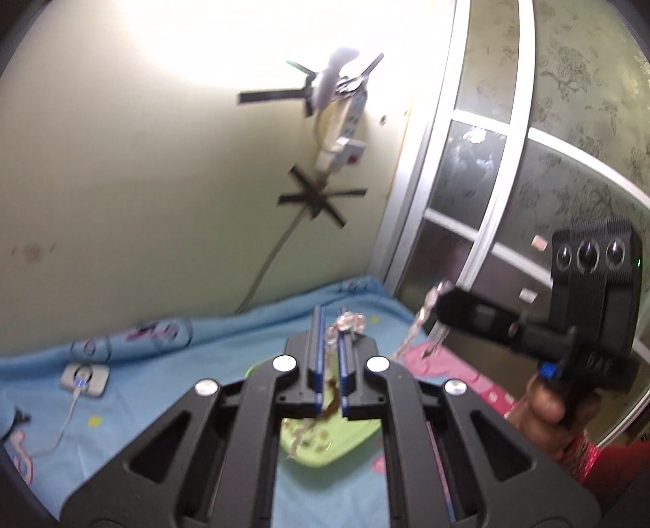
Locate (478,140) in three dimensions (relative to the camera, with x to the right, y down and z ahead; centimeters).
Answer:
(36.7, -28.3, 48.1)

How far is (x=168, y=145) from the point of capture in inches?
9.98

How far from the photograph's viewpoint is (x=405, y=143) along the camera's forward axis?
57.7 cm

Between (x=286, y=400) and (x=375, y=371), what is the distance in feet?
0.101

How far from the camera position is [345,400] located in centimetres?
7.2

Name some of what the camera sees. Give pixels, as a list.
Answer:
- bed sheet (163, 406)

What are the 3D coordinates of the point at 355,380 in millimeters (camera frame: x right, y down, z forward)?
(10, 42, 78)

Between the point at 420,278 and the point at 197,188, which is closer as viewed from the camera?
the point at 197,188

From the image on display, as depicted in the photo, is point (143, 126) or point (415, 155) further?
point (415, 155)

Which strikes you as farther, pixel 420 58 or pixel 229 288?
pixel 420 58

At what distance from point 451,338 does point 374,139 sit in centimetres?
53.4

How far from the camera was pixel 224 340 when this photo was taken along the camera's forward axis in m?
0.395

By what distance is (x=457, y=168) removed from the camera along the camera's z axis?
21.21 inches

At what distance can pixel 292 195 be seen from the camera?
43.2 centimetres

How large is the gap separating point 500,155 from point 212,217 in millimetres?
610

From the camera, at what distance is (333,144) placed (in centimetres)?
37.2

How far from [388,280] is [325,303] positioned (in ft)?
0.862

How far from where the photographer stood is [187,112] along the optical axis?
0.818 feet
